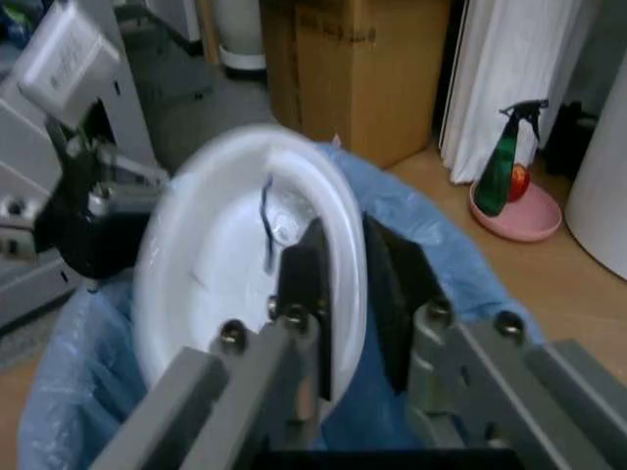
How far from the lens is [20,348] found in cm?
61.2

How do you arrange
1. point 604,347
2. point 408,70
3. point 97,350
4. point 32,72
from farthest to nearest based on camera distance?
point 408,70 → point 604,347 → point 97,350 → point 32,72

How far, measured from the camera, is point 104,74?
14.7 centimetres

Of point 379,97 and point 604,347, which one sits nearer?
point 604,347

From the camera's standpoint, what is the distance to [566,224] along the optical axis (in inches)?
30.88

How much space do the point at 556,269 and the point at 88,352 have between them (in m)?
0.858

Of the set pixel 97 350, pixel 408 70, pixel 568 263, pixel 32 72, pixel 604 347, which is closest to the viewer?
pixel 32 72

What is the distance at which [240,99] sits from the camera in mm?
1366

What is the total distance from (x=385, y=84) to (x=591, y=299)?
589mm

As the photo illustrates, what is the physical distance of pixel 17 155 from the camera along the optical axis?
5.28 inches

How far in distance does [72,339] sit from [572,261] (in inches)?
35.74

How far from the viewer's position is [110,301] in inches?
6.50

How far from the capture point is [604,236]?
2.227ft

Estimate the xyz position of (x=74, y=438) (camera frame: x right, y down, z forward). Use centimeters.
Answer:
(-11.0, 7.1, 14.5)

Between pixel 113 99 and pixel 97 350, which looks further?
pixel 113 99

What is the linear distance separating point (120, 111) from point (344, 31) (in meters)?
0.514

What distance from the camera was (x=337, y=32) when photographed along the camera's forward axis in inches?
30.78

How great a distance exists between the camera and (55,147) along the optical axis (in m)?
0.143

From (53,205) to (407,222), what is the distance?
0.173m

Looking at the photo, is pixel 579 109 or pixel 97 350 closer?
pixel 97 350

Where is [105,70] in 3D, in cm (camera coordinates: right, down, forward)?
(-9.6, -5.8, 14.6)

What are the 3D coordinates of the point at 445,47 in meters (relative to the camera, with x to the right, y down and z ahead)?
(0.407, -0.431, 0.948)

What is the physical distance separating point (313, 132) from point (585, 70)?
2.918 feet
